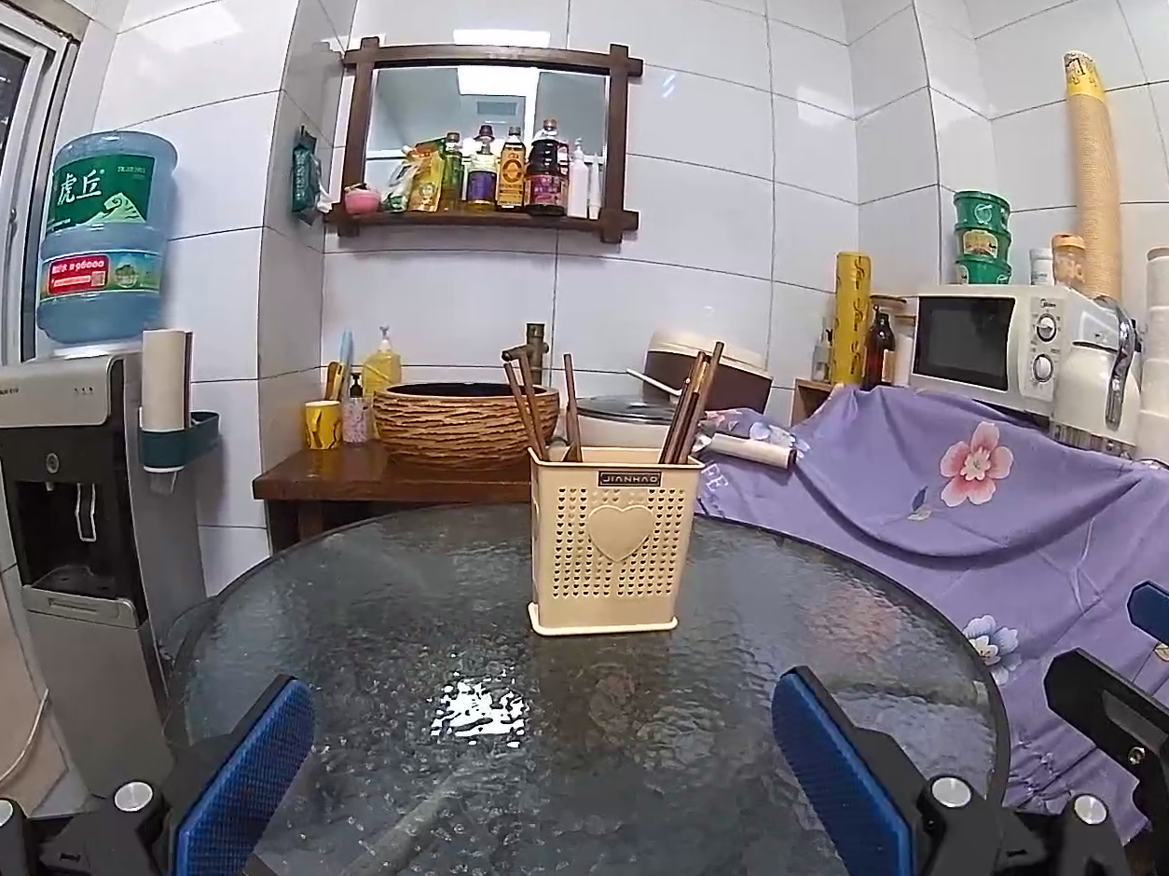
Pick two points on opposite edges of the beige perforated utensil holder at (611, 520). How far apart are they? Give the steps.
Physical span ≈ 13.6 cm
Opposite edges: (532, 540), (689, 542)
Apparent span = √((689 - 532)² + (542 - 540)²) = 157 px
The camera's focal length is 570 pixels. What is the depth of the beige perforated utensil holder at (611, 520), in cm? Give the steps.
Distance from the camera = focal length · physical span / apparent span = 570 · 13.6 / 157 = 49.4 cm
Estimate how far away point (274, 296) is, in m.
1.004
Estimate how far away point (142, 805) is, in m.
0.063
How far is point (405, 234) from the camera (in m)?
1.285
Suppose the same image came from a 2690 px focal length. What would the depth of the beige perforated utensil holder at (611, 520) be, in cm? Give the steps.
Distance from the camera = focal length · physical span / apparent span = 2690 · 13.6 / 157 = 233.0 cm
